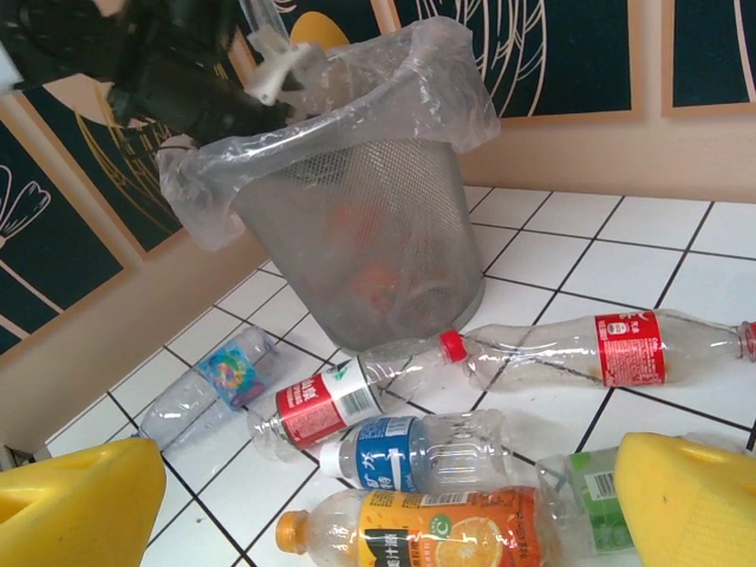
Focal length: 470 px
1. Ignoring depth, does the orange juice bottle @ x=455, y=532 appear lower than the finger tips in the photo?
yes
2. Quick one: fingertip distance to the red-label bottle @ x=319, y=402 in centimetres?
35.7 centimeters
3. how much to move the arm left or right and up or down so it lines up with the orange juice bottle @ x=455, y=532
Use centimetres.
4.8 centimeters to the right / 20.4 centimeters down
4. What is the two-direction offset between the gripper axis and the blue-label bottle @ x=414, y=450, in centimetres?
2.5 centimeters to the right / 20.2 centimeters down
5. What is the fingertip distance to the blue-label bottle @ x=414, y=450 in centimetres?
28.6 centimeters
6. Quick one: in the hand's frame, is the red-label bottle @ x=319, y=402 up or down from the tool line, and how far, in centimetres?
21.9 centimeters down
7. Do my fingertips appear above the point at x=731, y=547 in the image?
yes
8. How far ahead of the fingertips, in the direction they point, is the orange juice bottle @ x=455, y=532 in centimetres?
13.1 centimeters
